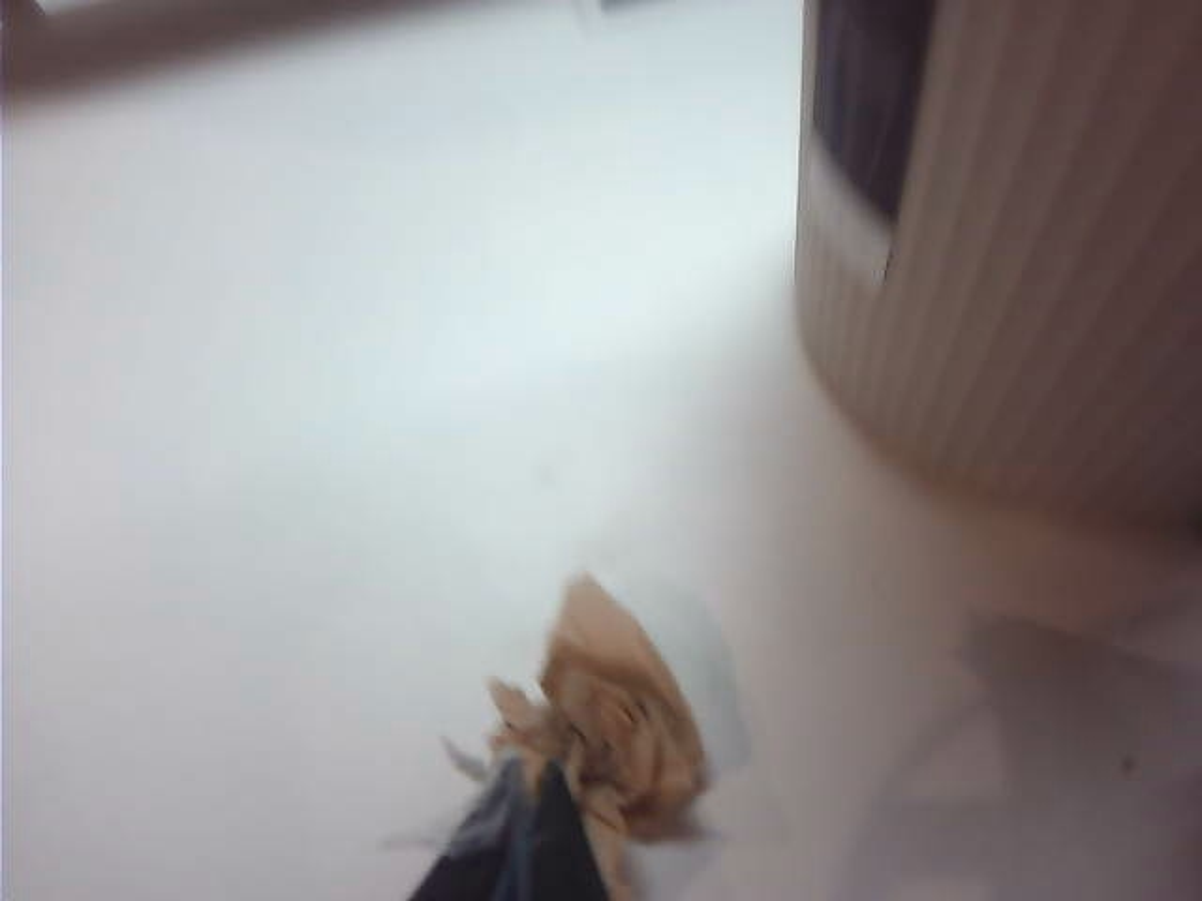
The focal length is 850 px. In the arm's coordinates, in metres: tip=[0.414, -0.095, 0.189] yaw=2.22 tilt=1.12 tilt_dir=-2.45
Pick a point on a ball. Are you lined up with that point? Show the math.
Ball: pixel (616, 725)
Spot straight below the gripper: below the image
Error right in the image ≈ -0.002 m
Error up in the image ≈ 0.045 m
Image right, in the arm's axes = (cos(yaw), sin(yaw)) = (cos(2.22), sin(2.22)) = (-0.605, 0.797)
Image up, in the arm's axes = (-sin(yaw), cos(yaw)) = (-0.797, -0.605)
Move = error right * image right + error up * image up = -0.002 * (-0.605, 0.797) + 0.045 * (-0.797, -0.605) = (-0.035, -0.029) m
Target = tip + move = (0.414, -0.095) + (-0.035, -0.029) = (0.379, -0.124) m
Length of the move = sqrt((-0.035)^2 + (-0.029)^2) = 0.045 m
Lined up (within 0.02 m)? 0.045 >= 0.02, so no
